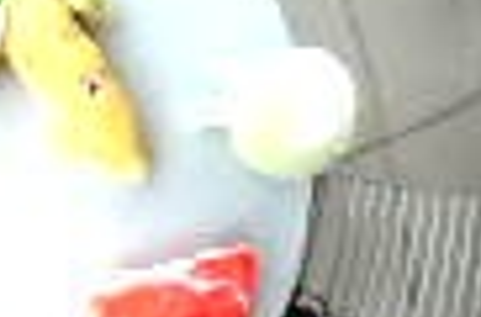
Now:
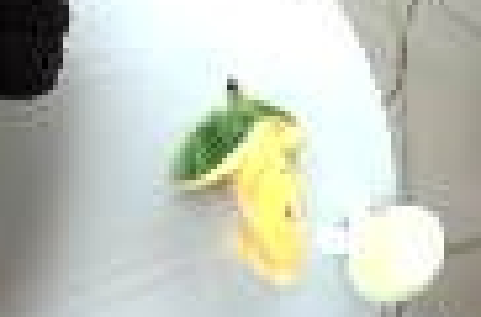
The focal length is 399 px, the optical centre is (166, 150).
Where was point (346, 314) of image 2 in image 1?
[254, 197]
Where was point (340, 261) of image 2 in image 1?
[221, 135]
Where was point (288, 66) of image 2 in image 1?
out of view
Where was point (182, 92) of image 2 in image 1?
out of view
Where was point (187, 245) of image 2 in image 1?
out of view
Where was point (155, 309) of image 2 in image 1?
out of view
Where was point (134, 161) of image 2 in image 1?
out of view
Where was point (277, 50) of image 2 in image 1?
out of view
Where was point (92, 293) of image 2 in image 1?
out of view
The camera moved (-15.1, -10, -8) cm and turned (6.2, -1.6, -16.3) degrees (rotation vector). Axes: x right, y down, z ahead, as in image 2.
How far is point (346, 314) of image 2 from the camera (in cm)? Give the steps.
In image 1: (254, 197)
Lens distortion: too large to triangulate
Estimated depth ≈ 47.1 cm
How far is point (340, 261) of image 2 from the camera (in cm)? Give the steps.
In image 1: (221, 135)
Lens distortion: too large to triangulate
Estimated depth ≈ 47.2 cm
